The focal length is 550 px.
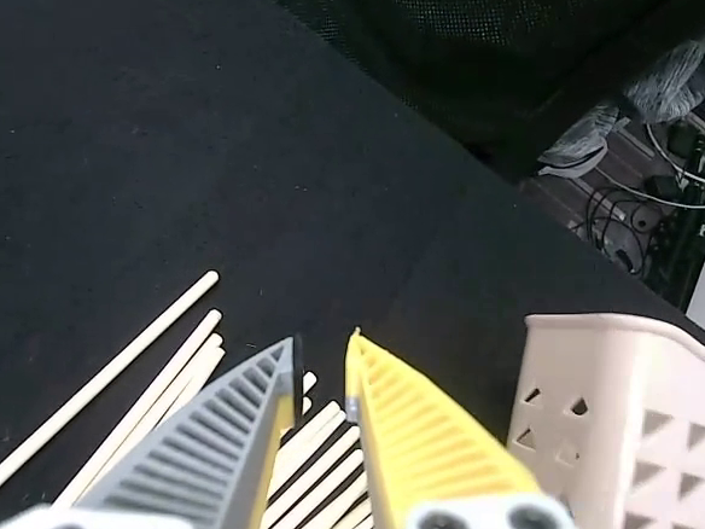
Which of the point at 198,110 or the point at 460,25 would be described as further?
the point at 460,25

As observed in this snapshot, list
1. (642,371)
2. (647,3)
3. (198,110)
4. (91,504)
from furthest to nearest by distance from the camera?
1. (647,3)
2. (198,110)
3. (642,371)
4. (91,504)

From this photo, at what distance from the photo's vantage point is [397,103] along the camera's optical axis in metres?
0.308

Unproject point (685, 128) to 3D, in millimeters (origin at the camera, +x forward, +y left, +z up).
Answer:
(1576, -933, 382)

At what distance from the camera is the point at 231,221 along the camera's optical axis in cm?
25.2

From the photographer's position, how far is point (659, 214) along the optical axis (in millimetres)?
1466

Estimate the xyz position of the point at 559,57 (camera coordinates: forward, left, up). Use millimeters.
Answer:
(507, -188, 189)

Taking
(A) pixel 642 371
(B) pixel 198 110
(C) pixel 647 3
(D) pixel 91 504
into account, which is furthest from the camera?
(C) pixel 647 3

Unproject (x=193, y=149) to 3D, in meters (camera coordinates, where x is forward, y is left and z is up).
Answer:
(0.258, 0.076, 0.055)

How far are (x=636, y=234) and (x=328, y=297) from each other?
137.5cm

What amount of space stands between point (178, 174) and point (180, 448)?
182 mm

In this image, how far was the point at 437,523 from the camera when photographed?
0.077m

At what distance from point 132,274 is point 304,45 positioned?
0.520ft

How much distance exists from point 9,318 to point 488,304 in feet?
0.712

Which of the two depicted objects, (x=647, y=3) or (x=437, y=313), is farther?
(x=647, y=3)

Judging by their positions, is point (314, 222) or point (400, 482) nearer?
point (400, 482)

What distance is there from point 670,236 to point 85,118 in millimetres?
1481

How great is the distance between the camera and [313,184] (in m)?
0.274

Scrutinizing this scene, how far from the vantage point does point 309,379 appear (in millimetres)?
238

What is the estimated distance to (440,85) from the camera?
1.894 feet

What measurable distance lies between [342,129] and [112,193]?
0.120 metres

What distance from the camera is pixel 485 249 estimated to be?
0.297 meters

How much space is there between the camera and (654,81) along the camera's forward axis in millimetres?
521
